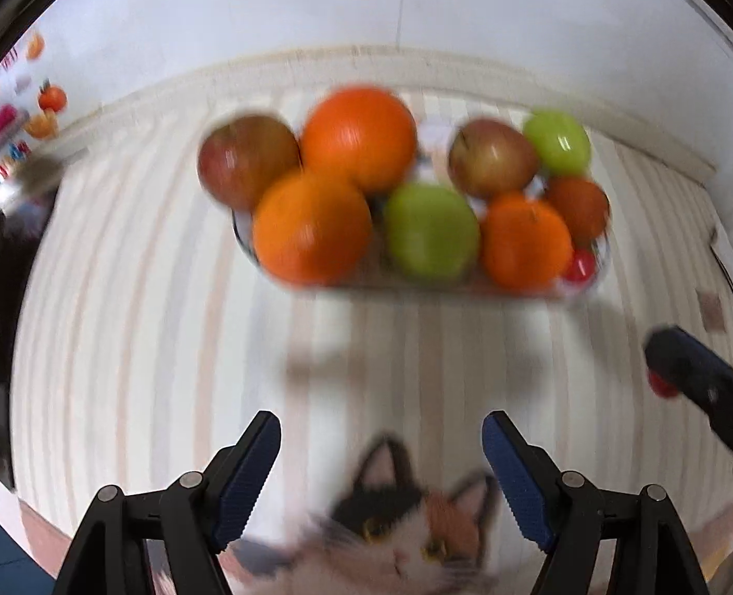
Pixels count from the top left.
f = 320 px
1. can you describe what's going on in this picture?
a black two-fingered gripper with blue pads is open over a striped surface with a cat printed on it. beyond it is a container piled with round fruit in orange, green and reddish brown, plus a small red one. another small red thing is off to the right, partly hidden by a dark object.
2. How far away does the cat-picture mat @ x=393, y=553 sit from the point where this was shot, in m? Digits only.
0.155
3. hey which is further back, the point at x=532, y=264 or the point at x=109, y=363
point at x=109, y=363
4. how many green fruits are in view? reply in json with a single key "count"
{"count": 2}
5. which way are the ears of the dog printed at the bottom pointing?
it's a cat, not a dog; ears point up
